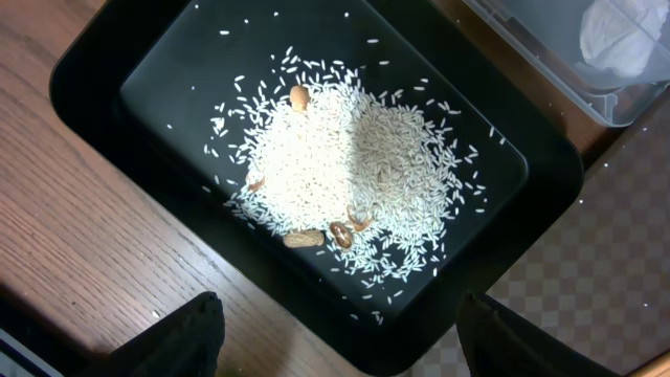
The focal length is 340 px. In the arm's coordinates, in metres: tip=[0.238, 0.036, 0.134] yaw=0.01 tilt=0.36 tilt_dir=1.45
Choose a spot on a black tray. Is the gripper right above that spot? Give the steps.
Black tray: at (127, 73)
Where the gripper would land: (326, 217)
Error right in the picture ≈ -0.131 m
Error up in the picture ≈ 0.095 m
Picture right, in the arm's axes = (cos(yaw), sin(yaw)) = (cos(0.01), sin(0.01)) = (1.000, 0.010)
Picture up, in the arm's axes = (-sin(yaw), cos(yaw)) = (-0.010, 1.000)
Move = error right × picture right + error up × picture up = -0.131 × (1.000, 0.010) + 0.095 × (-0.010, 1.000) = (-0.132, 0.094) m
Target = tip + move = (0.238, 0.036) + (-0.132, 0.094) = (0.106, 0.130) m
Length of the move = √((-0.132)² + 0.094²) = 0.162 m
Lined up (within 0.02 m)? 0.162 ≥ 0.02, so no
